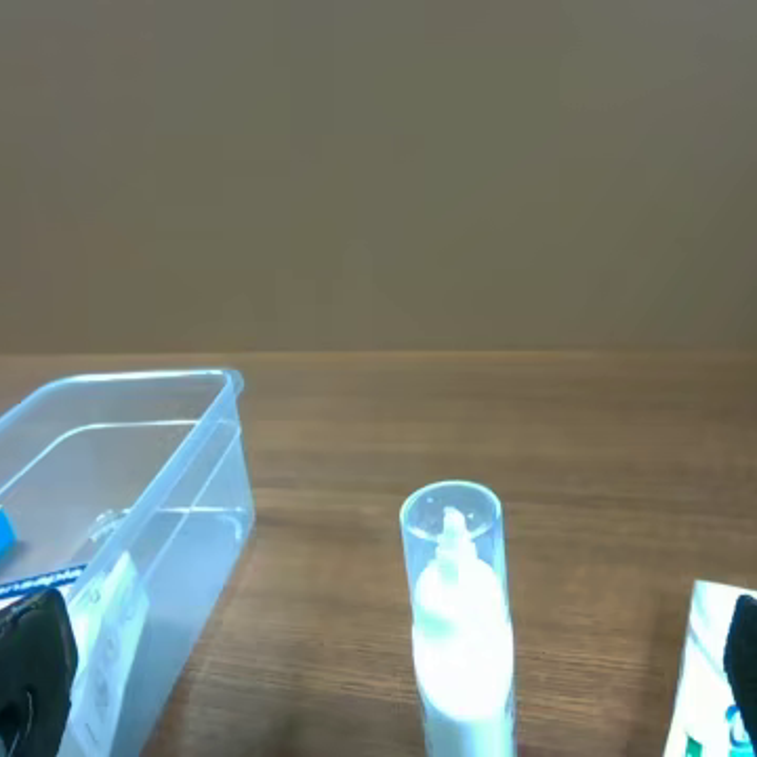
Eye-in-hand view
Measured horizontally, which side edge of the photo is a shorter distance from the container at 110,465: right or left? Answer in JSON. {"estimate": "left"}
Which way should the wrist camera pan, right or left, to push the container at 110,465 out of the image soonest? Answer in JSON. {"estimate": "right"}
